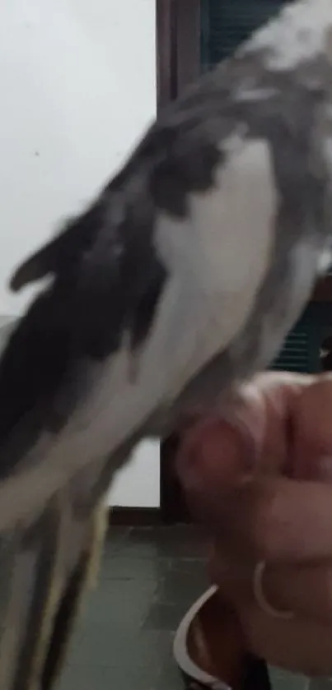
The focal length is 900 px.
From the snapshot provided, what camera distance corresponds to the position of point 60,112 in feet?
4.06

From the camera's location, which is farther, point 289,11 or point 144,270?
point 289,11

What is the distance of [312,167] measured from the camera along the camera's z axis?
0.22 m

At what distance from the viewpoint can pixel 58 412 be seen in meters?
0.20

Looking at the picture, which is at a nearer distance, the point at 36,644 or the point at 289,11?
the point at 36,644

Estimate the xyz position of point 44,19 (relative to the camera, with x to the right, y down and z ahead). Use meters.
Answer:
(-0.17, -0.45, 1.24)

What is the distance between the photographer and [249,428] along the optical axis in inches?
12.5

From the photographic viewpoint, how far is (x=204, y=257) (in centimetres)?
21

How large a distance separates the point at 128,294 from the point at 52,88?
1.10 metres

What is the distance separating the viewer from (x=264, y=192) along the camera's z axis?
0.69 ft

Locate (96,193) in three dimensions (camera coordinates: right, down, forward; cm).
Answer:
(-2, -4, 24)

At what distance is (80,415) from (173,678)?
623mm

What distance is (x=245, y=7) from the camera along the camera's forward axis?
1.21m

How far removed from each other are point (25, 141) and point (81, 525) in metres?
1.10

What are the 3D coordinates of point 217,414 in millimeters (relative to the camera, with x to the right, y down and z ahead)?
(16, 22, 289)

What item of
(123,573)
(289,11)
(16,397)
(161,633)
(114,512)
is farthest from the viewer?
(114,512)

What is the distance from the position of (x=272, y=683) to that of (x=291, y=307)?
588mm

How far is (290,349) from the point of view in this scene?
1281 millimetres

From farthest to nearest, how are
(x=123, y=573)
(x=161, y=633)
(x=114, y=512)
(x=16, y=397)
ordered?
(x=114, y=512)
(x=123, y=573)
(x=161, y=633)
(x=16, y=397)

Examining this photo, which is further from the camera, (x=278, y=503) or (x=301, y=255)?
(x=278, y=503)

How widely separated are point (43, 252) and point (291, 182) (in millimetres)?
64

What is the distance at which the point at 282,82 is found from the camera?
0.76ft

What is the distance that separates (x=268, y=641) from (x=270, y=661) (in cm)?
3
